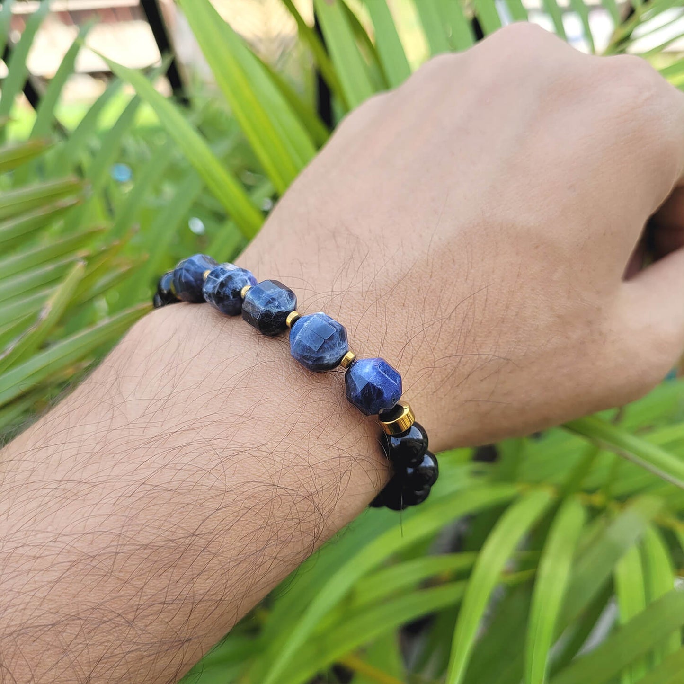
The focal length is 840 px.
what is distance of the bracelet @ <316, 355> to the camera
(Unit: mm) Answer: 147 millimeters
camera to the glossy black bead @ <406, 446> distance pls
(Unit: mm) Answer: 149 millimeters
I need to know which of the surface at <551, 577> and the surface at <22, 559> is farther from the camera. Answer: The surface at <551, 577>
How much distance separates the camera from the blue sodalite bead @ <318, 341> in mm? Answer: 147 millimeters
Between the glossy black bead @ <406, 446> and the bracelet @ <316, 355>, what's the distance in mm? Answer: 23 millimeters
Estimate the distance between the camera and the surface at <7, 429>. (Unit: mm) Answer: 163 millimeters
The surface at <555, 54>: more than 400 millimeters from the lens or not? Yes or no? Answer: No
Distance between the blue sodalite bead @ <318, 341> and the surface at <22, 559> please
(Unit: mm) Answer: 60 millimeters
